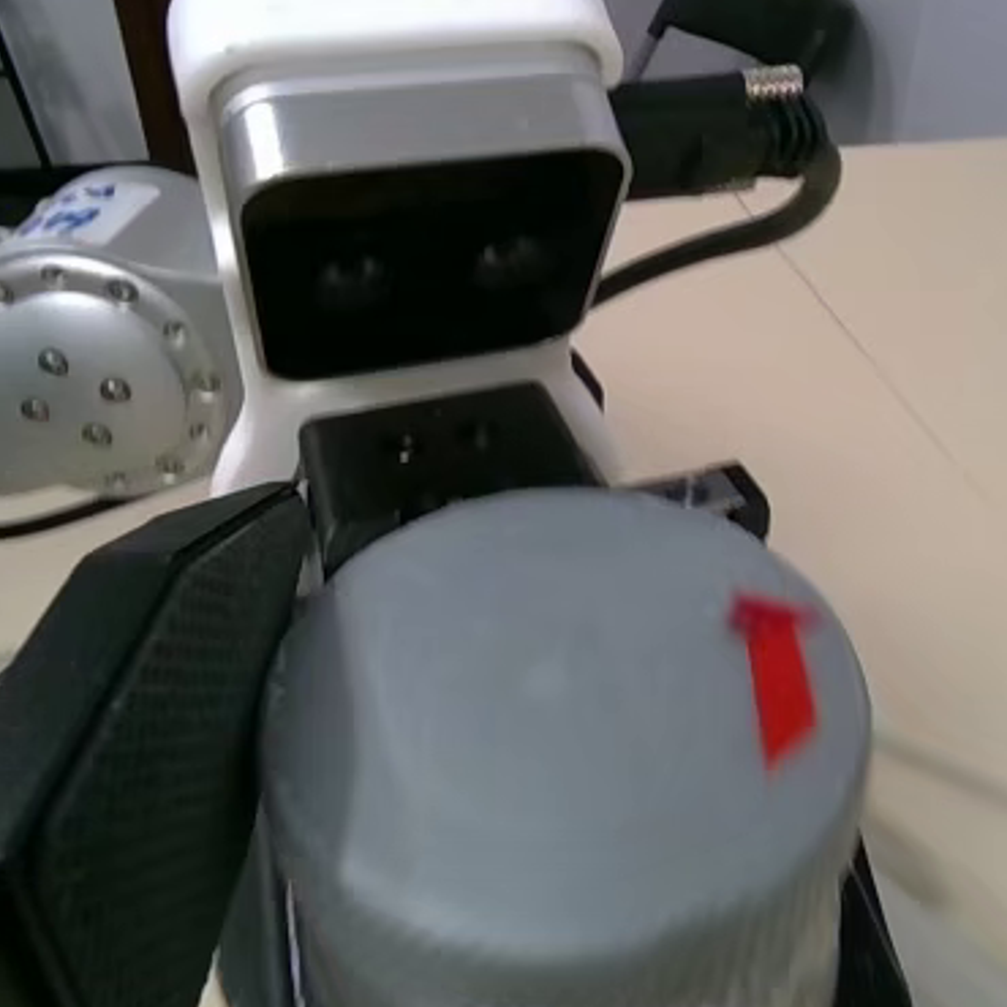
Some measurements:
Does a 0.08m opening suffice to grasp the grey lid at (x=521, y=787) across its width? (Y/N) Y
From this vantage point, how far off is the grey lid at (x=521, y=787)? 2.8in
